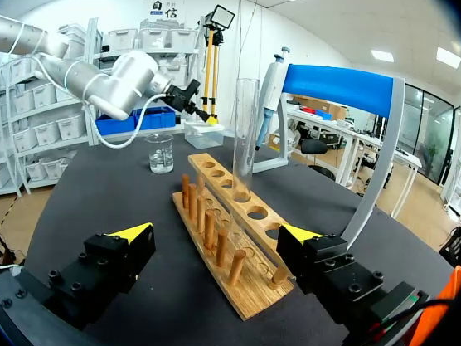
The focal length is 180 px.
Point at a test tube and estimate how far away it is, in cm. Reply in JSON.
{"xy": [245, 86], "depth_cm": 14.0}
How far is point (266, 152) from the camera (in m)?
0.57
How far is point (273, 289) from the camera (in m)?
0.15
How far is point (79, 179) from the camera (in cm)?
35.1
